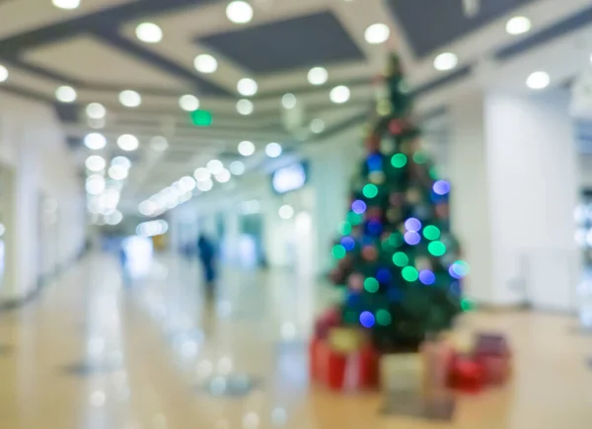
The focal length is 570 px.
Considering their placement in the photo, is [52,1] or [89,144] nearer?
[52,1]

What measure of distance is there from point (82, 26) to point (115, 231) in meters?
58.5

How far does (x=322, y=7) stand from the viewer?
572cm

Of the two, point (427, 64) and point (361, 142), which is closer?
point (361, 142)

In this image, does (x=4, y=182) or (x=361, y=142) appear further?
(x=4, y=182)

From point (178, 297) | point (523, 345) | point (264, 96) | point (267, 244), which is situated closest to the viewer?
point (523, 345)

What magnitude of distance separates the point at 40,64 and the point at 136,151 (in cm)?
768

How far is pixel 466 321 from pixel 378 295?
362cm

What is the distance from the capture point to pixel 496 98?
8.96 metres

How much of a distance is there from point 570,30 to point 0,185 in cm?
933

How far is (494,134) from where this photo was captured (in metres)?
8.99

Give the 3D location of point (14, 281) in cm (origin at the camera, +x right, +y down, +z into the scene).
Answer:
(-496, 118, 1002)

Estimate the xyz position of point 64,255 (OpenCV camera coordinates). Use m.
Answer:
(-8.21, 1.47, 20.20)

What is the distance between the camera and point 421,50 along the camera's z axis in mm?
7199

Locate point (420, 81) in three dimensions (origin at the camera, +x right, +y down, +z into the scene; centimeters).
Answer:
(184, -196, 839)

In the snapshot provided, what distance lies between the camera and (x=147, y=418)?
3.81 metres

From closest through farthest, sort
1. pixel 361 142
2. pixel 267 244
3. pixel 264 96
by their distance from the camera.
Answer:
1. pixel 361 142
2. pixel 264 96
3. pixel 267 244

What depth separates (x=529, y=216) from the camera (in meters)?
9.06

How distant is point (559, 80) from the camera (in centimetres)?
826

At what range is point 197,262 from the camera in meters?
24.0

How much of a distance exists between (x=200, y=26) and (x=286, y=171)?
10952 mm

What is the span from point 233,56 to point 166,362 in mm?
3890

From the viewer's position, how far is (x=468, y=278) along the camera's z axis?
9211 mm
